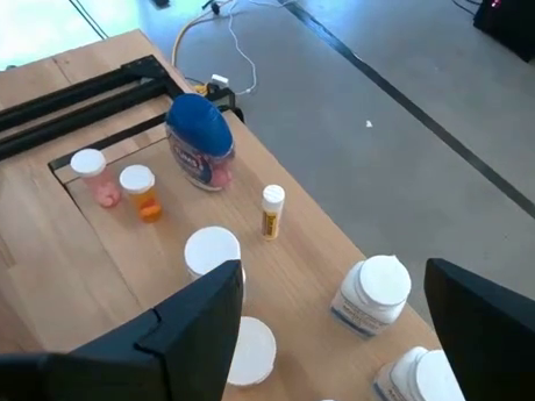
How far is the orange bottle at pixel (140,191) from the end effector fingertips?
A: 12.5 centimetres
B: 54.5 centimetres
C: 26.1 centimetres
C

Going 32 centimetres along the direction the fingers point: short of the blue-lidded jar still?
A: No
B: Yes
A

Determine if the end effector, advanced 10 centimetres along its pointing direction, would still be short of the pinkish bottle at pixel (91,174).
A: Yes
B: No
A

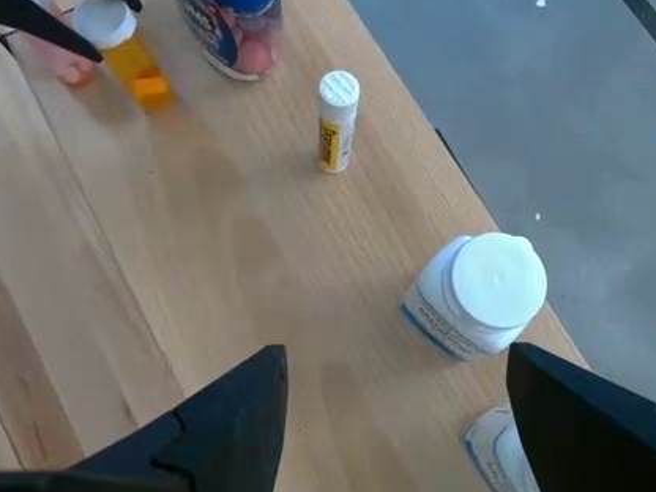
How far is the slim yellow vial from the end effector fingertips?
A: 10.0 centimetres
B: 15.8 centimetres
B

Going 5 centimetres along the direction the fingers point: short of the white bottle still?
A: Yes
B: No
A

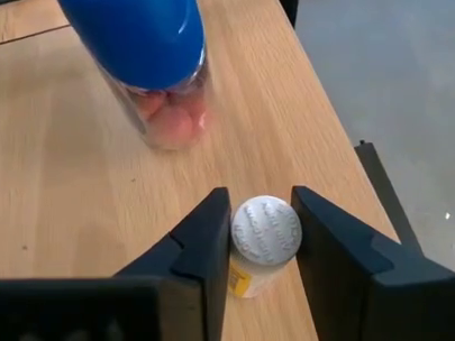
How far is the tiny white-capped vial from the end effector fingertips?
2.3 centimetres.

